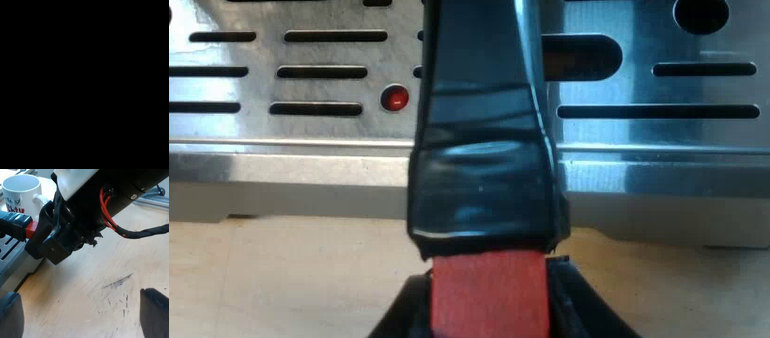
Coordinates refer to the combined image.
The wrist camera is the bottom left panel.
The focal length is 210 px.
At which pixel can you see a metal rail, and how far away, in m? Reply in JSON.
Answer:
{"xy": [161, 202], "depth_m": 0.567}

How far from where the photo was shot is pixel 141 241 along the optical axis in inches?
18.74

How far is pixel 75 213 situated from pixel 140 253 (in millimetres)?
292

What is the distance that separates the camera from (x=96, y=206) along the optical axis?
193mm

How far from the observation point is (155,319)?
0.331 feet

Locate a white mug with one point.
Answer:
[21,190]

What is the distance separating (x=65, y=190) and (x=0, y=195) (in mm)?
448

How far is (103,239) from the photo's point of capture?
0.477 metres

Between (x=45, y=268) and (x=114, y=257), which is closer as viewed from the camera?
(x=45, y=268)

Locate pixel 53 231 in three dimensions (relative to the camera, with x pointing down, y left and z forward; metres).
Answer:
(-0.017, 0.024, 0.163)

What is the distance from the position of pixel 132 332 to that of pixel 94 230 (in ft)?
0.626

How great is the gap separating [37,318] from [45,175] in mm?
540

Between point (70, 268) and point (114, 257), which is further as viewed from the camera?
point (114, 257)

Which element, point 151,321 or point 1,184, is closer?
point 151,321

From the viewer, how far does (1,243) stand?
364mm

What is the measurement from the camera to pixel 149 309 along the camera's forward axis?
10.7cm

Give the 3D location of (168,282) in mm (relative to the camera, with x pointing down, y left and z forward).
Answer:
(53, -153, 398)

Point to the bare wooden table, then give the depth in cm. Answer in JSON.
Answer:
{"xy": [101, 285], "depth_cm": 38.3}

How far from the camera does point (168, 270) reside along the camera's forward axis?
0.418 metres

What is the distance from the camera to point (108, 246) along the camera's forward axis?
461mm
